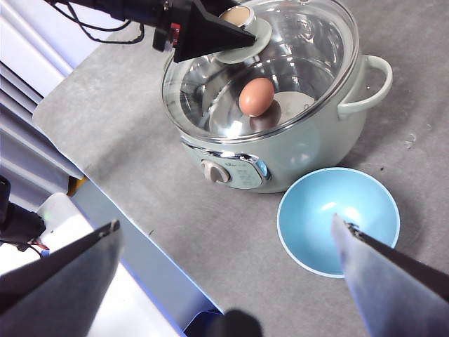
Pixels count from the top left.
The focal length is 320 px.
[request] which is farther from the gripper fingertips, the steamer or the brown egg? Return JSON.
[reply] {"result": "brown egg"}
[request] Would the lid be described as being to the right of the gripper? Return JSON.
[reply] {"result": true}
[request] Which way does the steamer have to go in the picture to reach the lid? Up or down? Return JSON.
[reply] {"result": "up"}
